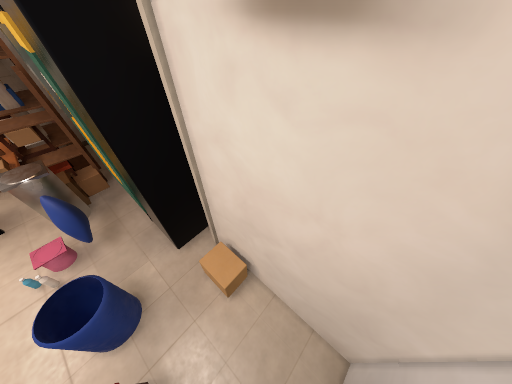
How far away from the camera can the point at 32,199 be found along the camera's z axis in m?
2.034

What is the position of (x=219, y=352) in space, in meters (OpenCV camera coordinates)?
(-0.323, 1.420, 1.605)

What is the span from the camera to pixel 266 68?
0.599m

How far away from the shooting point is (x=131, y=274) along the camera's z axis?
2.054 m

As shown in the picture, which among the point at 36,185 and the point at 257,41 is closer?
the point at 257,41

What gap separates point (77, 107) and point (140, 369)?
2.089 metres

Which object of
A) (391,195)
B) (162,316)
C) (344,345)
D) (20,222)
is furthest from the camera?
(20,222)

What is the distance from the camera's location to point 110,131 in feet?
3.737

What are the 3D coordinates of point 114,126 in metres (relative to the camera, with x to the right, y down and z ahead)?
(-0.891, -0.412, 1.142)

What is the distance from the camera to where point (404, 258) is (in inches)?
25.28

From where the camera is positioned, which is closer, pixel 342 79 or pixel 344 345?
pixel 342 79

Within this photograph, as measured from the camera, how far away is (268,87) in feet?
2.077

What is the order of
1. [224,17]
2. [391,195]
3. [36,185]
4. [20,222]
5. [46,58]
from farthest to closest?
[20,222] → [36,185] → [46,58] → [224,17] → [391,195]

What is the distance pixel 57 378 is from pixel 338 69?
2.796 m

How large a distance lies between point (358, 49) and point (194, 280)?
2.262m

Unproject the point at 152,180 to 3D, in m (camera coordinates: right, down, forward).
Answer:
(-0.867, -0.096, 1.520)

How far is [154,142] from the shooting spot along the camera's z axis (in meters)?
1.379

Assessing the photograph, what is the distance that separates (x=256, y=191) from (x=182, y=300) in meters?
1.591

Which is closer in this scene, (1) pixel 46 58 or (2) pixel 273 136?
(2) pixel 273 136

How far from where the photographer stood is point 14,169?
203.3 centimetres

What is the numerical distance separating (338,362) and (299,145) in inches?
76.81

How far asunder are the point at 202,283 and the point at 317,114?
6.727 ft

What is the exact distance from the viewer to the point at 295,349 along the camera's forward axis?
1.624 meters
